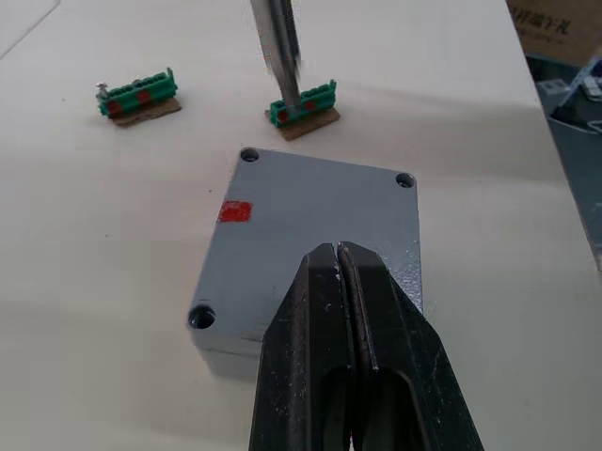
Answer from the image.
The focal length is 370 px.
How far is the spot at pixel <232, 259> from where the picture was taken?
Options: 0.514 metres | 1.060 metres | 0.121 metres | 0.249 metres
0.121 metres
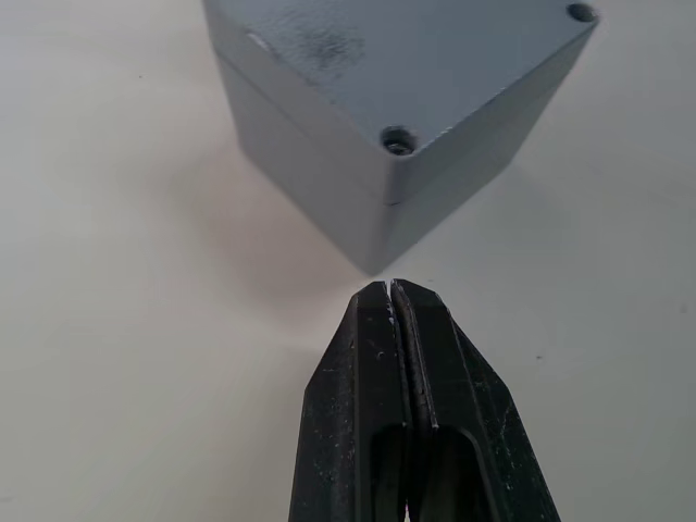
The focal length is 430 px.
How far is the lid at <413, 60> from where the picture was taken?
Options: 0.054 metres | 0.097 metres
0.097 metres
